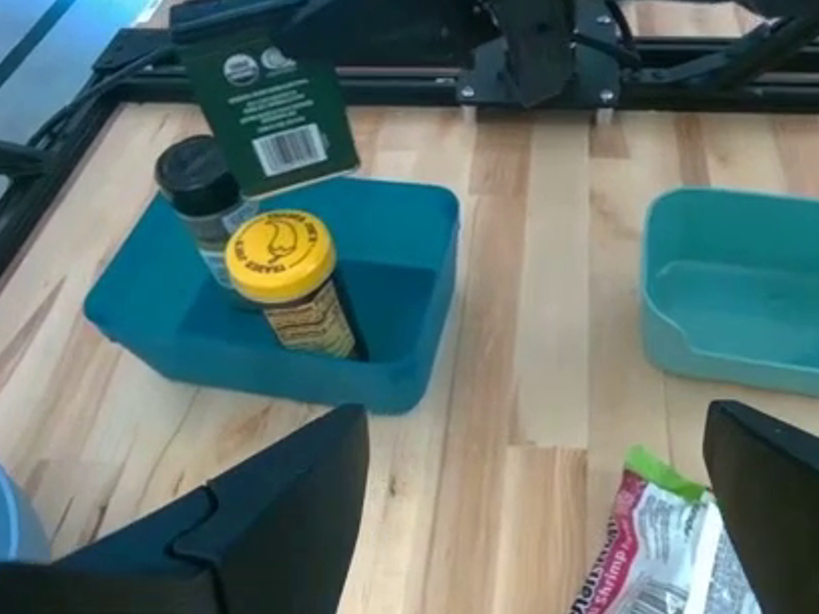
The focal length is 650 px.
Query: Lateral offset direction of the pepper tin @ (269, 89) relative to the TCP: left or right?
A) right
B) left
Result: B)
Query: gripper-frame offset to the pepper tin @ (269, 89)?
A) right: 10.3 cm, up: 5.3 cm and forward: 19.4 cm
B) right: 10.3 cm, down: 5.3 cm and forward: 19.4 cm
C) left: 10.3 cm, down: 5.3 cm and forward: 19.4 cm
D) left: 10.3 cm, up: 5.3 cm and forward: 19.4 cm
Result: D)
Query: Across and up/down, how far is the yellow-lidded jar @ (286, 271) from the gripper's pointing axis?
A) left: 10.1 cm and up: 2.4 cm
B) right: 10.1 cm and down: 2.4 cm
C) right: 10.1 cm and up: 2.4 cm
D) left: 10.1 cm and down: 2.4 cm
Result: D)
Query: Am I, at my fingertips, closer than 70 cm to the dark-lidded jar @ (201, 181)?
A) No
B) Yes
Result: B)
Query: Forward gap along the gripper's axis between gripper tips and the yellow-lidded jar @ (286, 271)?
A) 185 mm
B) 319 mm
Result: A)
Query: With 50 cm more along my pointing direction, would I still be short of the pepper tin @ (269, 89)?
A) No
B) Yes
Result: A)
